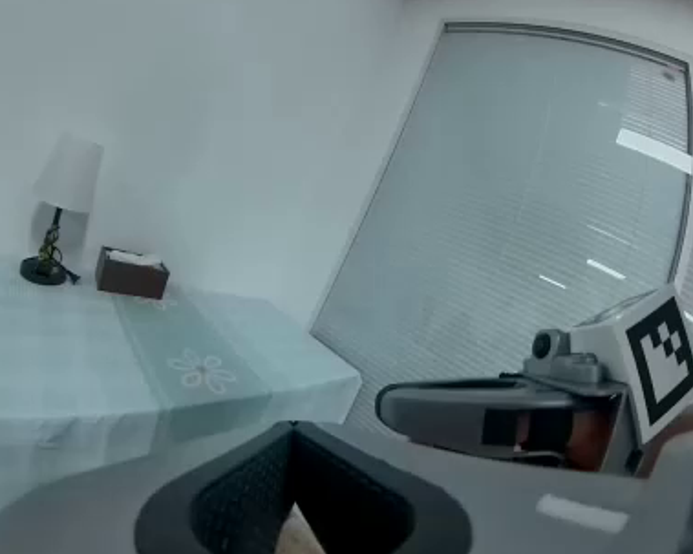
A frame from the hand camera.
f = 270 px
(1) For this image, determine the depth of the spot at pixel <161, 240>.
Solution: 79.4 cm.
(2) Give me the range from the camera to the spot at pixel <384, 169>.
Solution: 111.3 cm.
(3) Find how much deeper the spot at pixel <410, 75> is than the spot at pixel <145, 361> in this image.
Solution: 66.3 cm.
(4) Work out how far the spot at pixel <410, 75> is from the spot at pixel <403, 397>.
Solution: 139.7 cm.
